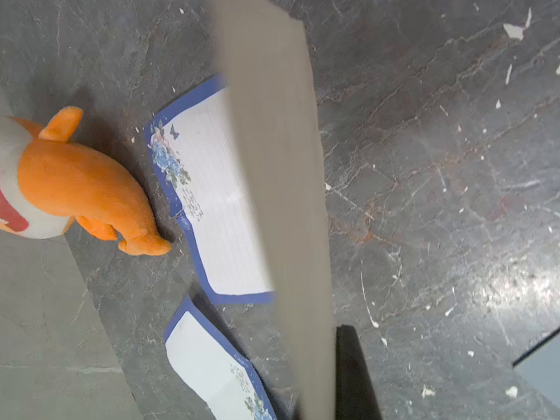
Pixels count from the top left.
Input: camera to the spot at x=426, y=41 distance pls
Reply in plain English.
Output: I'd say 134 millimetres.
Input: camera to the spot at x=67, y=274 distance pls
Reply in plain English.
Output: I'd say 571 millimetres.
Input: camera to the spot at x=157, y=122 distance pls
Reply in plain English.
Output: I'd say 283 millimetres.
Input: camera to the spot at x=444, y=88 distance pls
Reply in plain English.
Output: I'd say 136 millimetres.
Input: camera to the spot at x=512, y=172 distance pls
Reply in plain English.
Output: I'd say 129 millimetres.
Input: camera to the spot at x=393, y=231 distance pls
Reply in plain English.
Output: I'd say 179 millimetres.
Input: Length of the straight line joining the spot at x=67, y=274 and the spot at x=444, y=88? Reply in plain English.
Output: Best guess: 612 millimetres.
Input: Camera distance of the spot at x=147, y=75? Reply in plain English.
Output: Around 278 millimetres.
